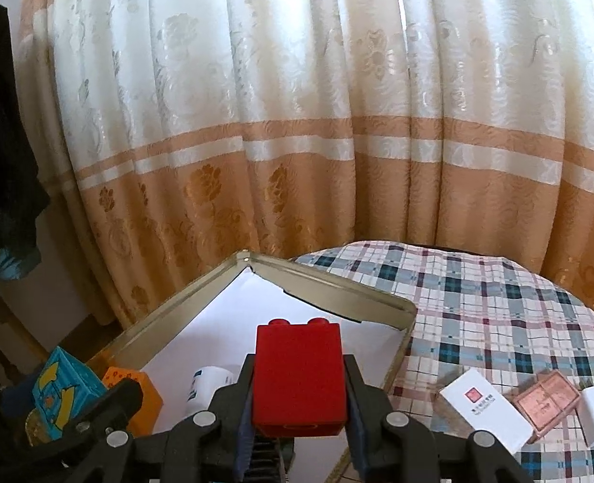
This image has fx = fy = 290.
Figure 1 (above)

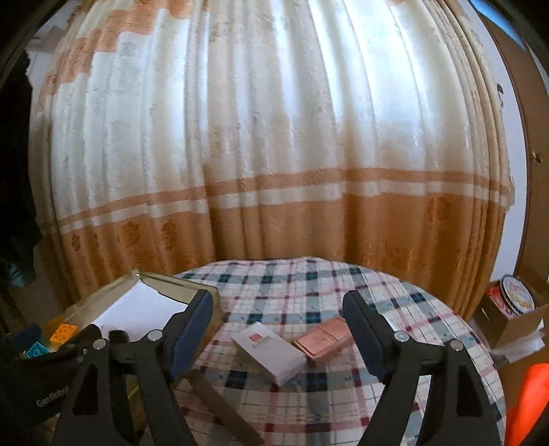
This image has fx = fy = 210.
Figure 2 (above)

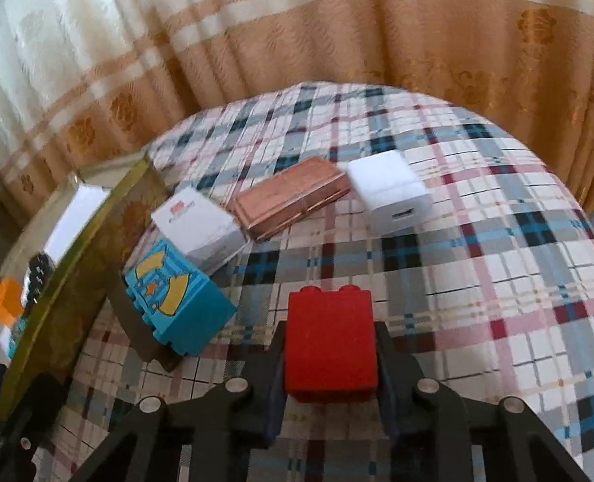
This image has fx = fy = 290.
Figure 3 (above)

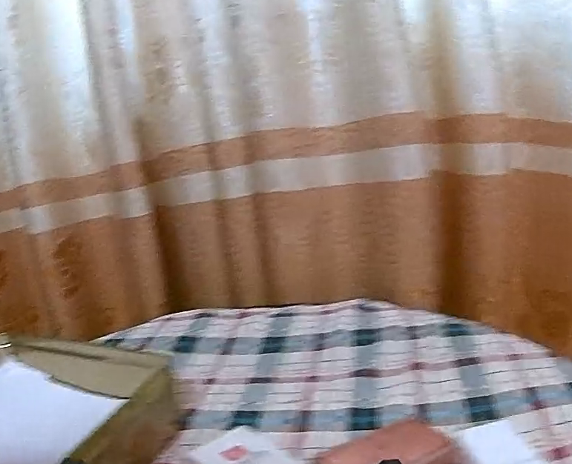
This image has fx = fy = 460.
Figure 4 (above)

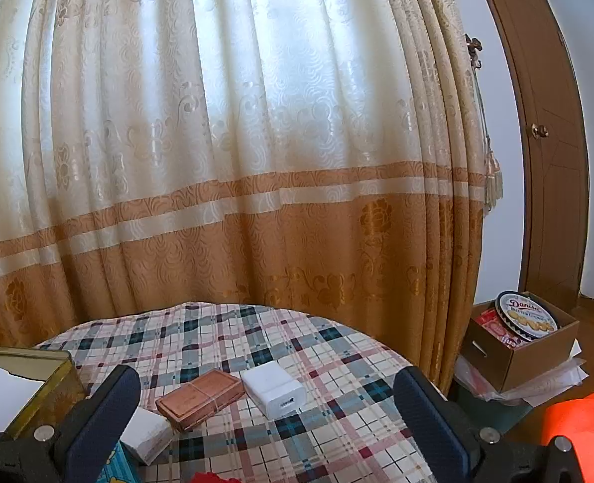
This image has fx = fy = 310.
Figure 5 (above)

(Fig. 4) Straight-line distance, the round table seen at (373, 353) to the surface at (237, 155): 10.1 inches.
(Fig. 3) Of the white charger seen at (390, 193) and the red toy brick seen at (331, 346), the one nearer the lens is the red toy brick.
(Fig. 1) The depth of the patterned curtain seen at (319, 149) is 18.7 inches.
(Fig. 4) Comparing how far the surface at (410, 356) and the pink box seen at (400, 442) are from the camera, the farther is the surface at (410, 356).
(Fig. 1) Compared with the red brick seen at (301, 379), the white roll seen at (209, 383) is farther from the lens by 3.4 inches.
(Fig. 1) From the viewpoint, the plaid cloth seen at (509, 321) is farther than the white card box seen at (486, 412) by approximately 3.8 inches.
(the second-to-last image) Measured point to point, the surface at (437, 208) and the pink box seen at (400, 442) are 13.2 inches apart.
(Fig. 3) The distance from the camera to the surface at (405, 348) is 4.5 inches.
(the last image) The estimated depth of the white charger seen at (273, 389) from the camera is 9.0 inches.
